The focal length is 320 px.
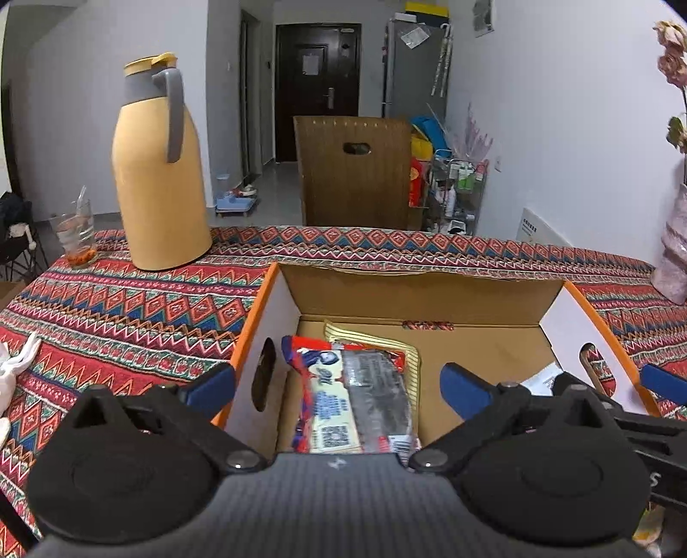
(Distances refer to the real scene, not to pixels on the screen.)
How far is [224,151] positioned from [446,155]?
195.2 centimetres

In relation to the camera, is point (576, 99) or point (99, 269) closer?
point (99, 269)

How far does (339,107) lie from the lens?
4.058 metres

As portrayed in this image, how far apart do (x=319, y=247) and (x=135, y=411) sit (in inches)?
16.69

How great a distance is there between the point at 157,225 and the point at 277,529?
0.443 meters

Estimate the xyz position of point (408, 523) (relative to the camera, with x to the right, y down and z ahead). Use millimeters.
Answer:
(11, 39, 41)

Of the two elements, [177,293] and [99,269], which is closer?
[177,293]

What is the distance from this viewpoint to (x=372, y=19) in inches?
127.84

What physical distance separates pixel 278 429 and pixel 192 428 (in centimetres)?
18.0

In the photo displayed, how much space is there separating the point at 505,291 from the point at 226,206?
8.523 feet

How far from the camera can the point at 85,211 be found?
1.333ft

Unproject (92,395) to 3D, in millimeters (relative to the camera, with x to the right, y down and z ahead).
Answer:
(-74, 33, 72)

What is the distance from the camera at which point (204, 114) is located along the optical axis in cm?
213.0

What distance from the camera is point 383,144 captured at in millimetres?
986

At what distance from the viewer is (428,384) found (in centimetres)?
27.3

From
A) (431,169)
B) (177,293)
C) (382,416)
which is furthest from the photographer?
(431,169)

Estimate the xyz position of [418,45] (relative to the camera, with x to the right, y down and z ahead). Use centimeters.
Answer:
(69.4, -209.5, 214.5)

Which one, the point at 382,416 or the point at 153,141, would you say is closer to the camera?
the point at 382,416

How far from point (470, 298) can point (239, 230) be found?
39.2 cm

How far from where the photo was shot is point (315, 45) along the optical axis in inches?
138.52

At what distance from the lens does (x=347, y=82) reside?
3840mm

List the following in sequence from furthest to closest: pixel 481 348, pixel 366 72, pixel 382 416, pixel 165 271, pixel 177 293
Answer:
pixel 366 72, pixel 165 271, pixel 177 293, pixel 481 348, pixel 382 416

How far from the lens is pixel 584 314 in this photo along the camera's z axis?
0.261 metres
